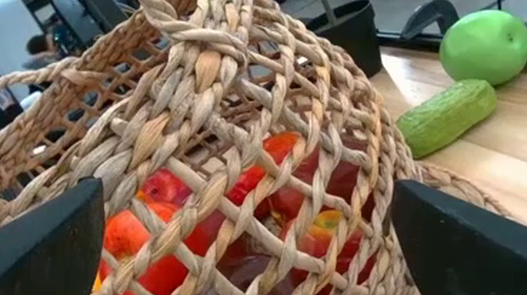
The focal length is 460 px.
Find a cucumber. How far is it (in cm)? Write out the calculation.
Pixel: (436, 121)
Endpoints: (436, 94), (460, 134)
Apparent span = √((460 − 436)² + (134 − 94)²) = 47 px
True span ≈ 4.5 cm
Depth = focal length × true span ÷ apparent span = 460 × 4.5 ÷ 47 = 44.0 cm
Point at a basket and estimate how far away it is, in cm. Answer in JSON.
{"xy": [210, 76], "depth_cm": 19.2}
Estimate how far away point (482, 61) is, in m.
0.47
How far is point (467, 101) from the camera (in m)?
0.44
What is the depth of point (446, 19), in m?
0.71
